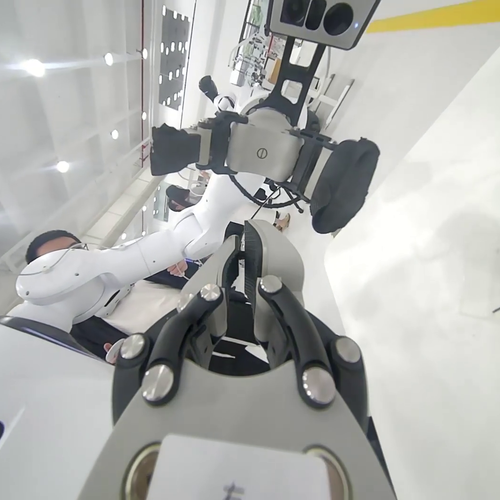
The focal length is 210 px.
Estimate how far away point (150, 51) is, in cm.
553.2
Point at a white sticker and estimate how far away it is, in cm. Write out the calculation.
Pixel: (193, 468)
Edges: (156, 467), (325, 467)
Size in pixels = 325 - 156 = 169 px
True size: about 3.6 cm
Distance from the camera = focal length * true size / size in pixels = 210 * 3.6 / 169 = 4.5 cm
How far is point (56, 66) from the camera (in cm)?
368.2
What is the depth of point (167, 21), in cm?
533.8
